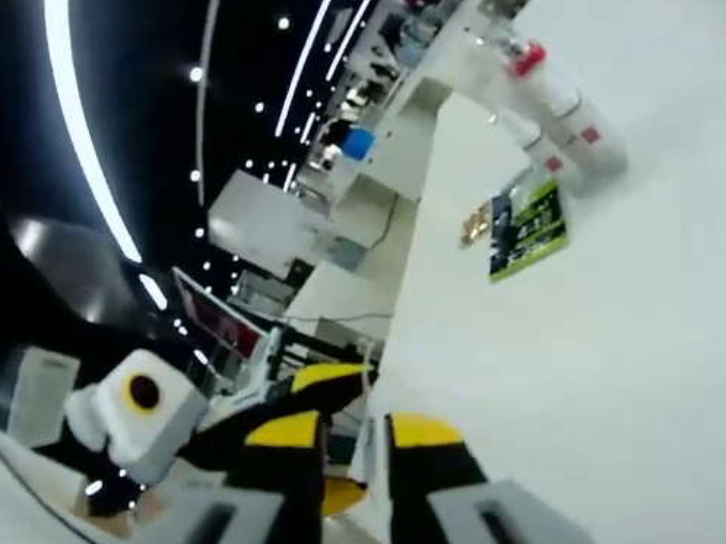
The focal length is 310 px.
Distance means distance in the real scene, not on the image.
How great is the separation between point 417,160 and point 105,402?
280.4cm

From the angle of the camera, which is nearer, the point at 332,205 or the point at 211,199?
the point at 332,205

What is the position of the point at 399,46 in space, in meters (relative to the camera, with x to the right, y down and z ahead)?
(0.432, -2.572, 2.777)

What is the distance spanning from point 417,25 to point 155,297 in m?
5.015

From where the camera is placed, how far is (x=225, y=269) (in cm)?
507.8

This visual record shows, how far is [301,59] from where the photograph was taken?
4151 mm

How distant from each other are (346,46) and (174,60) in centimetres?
372.0

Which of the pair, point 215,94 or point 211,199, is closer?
point 215,94

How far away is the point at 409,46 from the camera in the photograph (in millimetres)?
2609

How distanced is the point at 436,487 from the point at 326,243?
4.283 m

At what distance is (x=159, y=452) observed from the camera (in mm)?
124

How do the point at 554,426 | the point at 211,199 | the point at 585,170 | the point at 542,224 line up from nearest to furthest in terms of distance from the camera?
1. the point at 554,426
2. the point at 585,170
3. the point at 542,224
4. the point at 211,199

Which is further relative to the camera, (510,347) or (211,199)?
(211,199)

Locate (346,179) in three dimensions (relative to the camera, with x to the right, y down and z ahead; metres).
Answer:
(-0.170, -1.004, 3.208)

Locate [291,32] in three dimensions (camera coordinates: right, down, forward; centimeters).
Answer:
(-104.2, -360.1, 347.0)

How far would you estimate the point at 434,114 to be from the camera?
2.571m

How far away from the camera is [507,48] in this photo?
0.188 m

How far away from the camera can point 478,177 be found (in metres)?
0.478

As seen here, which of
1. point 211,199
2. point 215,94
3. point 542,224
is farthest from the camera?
point 211,199

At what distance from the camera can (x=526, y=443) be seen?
188 millimetres

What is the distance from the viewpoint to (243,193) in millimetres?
4403

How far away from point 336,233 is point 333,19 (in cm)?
414.3

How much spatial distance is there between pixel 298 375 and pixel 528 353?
7.74 inches
